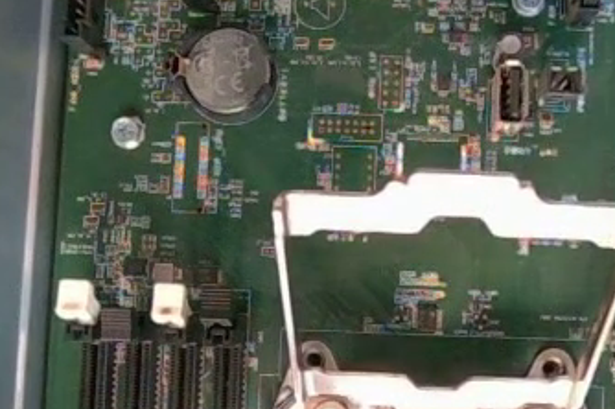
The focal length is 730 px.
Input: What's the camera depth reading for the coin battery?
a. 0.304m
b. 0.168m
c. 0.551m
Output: b. 0.168m
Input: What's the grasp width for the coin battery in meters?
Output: 0.021m
